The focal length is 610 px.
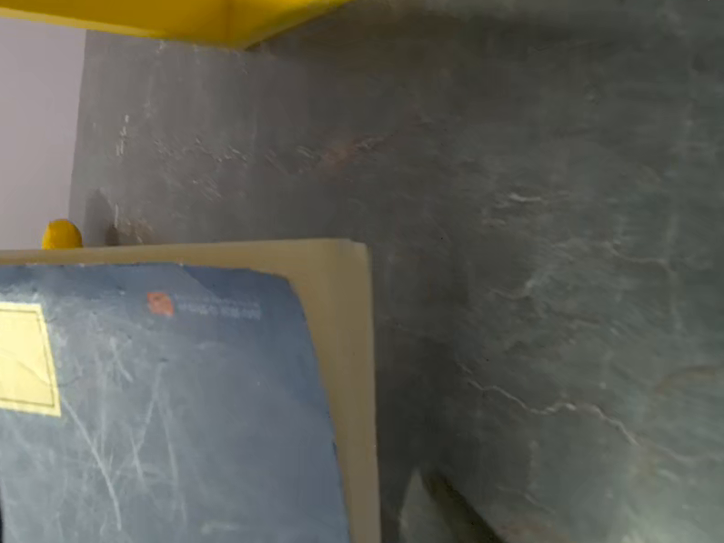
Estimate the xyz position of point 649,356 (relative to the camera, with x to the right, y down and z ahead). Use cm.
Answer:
(5.3, 1.4, 14.3)

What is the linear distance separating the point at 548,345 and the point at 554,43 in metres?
0.07

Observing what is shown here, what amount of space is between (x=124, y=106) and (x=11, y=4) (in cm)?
22.4

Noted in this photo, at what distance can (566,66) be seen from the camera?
5.90 inches

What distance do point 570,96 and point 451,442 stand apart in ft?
0.29

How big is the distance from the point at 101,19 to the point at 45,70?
38.9 centimetres

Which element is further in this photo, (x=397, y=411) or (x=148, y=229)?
(x=148, y=229)

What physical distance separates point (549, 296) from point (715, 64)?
0.06 meters

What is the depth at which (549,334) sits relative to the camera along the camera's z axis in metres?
0.16

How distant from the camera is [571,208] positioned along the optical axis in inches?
5.98

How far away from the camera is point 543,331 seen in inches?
6.30

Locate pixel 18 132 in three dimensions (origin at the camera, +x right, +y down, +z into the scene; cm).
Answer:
(-34.0, -12.6, 54.0)

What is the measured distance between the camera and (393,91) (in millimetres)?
192

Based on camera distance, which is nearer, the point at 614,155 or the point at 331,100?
the point at 614,155

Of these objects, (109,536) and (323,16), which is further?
(323,16)

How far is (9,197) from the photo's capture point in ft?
1.83

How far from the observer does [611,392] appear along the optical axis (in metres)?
0.15

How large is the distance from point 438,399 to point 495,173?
0.06 metres

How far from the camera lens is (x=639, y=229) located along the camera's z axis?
142 mm

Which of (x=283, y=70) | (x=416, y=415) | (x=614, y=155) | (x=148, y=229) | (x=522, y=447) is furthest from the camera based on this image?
(x=148, y=229)

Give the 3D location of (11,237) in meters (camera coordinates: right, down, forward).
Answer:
(-0.360, -0.028, 0.573)

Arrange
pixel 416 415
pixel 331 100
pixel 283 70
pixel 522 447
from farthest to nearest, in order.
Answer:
pixel 283 70 → pixel 331 100 → pixel 416 415 → pixel 522 447

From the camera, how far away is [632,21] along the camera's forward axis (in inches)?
5.45
